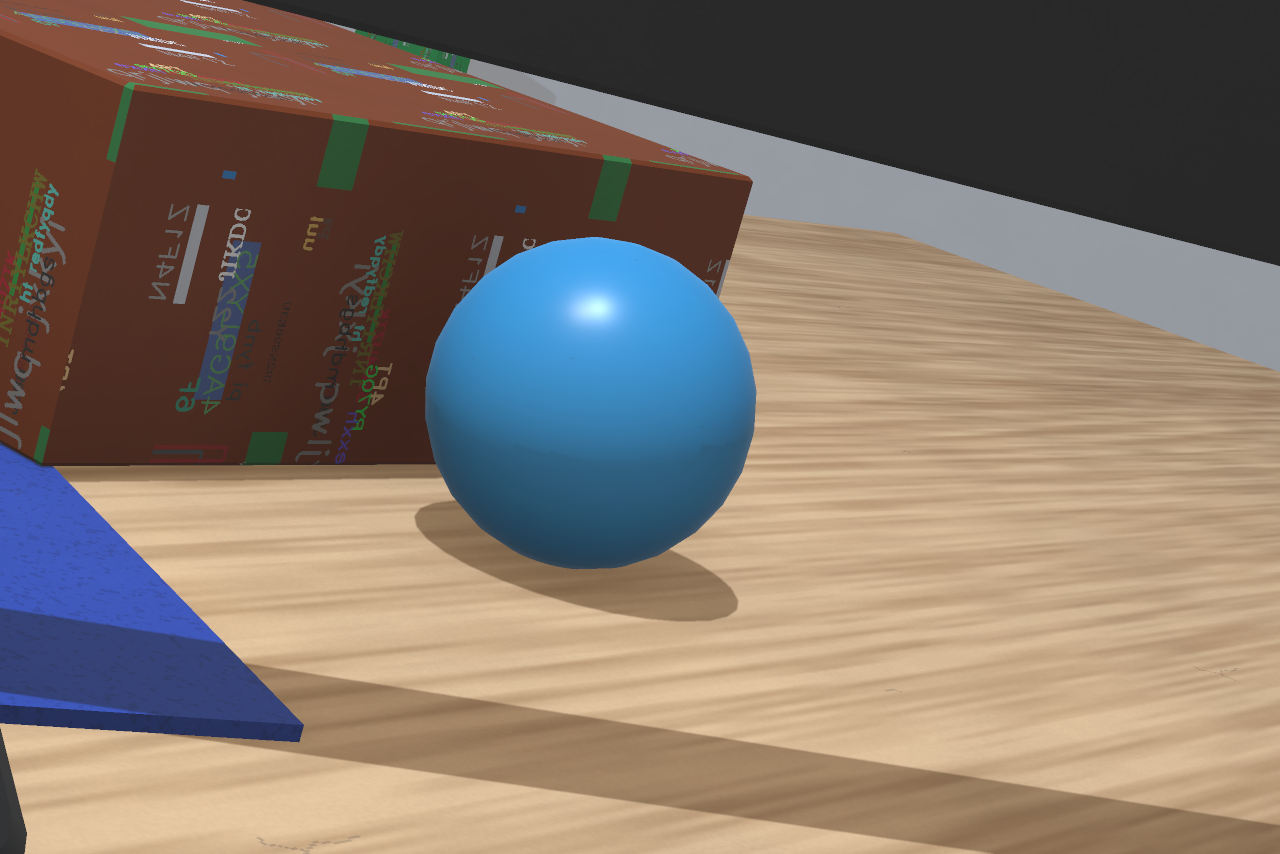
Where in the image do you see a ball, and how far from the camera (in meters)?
[590, 403], 0.418 meters

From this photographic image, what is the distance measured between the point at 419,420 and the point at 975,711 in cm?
11.5

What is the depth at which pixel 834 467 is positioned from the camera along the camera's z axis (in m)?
0.602

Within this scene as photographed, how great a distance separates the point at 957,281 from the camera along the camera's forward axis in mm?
1039

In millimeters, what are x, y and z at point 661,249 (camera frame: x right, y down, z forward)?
(4, -35, 515)

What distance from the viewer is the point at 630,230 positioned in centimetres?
50.5

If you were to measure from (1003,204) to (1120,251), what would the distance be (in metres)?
0.164

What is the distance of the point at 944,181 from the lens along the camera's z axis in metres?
3.397

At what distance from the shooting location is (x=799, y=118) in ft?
1.054

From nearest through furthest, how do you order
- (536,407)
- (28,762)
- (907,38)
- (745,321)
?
(28,762) → (907,38) → (536,407) → (745,321)

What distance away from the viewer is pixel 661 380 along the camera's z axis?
1.382 feet

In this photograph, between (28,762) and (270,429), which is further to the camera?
(270,429)

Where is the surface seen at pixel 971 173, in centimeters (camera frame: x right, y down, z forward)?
(4.2, -3.2, 33.1)

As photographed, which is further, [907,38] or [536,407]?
[536,407]

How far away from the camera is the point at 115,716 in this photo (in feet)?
1.040

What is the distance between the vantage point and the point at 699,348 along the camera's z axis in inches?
16.80

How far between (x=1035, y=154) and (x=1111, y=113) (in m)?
0.012

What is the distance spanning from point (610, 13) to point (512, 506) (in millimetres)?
135
